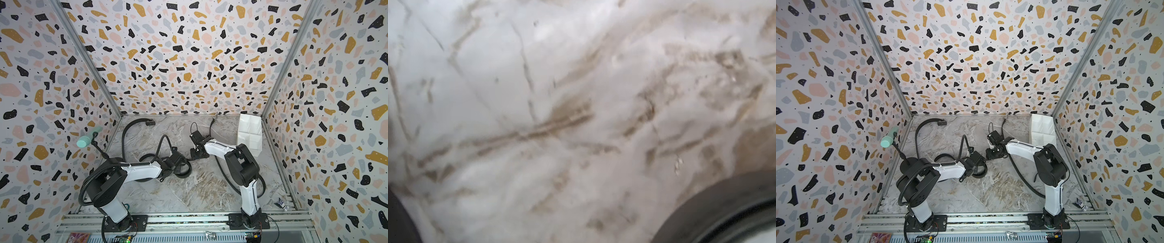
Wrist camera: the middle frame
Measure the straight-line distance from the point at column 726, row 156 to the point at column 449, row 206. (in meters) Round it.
Roughly 0.11 m.
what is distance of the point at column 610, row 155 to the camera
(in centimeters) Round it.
Roughly 10 cm.
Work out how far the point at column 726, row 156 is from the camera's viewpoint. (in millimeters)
Roughly 92 mm.
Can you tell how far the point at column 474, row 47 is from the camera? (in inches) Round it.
Roughly 5 in.
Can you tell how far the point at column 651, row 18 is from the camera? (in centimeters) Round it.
Roughly 11 cm.
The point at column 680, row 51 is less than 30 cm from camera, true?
Yes.
